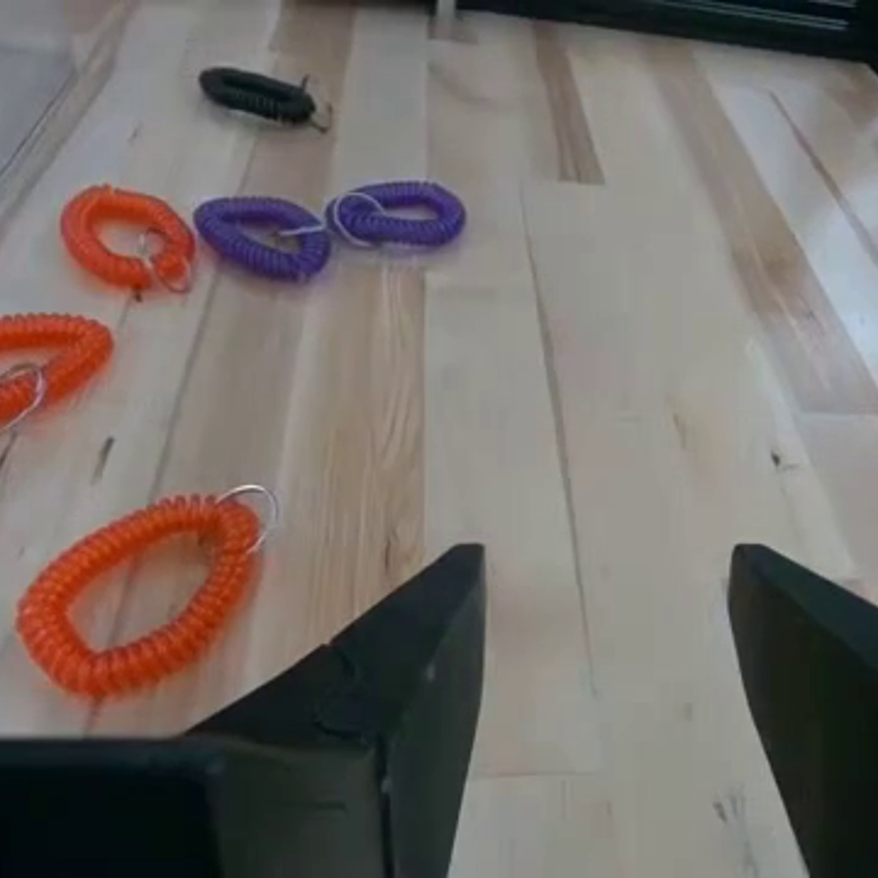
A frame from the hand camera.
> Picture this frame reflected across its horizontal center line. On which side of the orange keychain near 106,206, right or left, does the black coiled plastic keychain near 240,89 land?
Right
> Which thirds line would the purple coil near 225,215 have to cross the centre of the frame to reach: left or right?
Right
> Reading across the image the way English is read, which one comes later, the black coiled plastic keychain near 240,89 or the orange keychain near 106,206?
The black coiled plastic keychain
